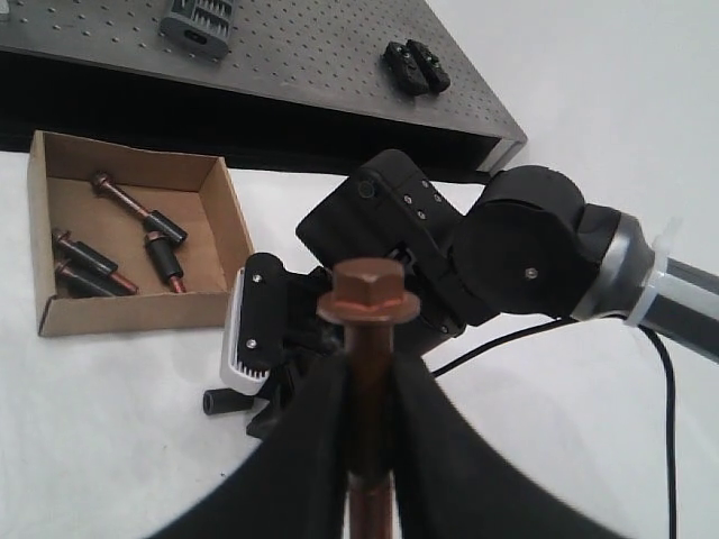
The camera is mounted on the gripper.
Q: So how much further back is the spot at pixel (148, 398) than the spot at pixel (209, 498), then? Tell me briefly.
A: I'd say 0.322 m.
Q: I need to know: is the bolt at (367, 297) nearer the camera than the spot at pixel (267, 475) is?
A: Nope
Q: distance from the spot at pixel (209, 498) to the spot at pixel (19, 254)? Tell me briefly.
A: Roughly 0.408 m.
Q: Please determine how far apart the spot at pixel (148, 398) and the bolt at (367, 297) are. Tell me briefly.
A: About 0.339 m.
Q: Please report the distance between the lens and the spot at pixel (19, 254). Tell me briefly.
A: 0.406 m from the camera.
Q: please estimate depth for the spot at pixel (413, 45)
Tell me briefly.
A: Its depth is about 0.853 m.
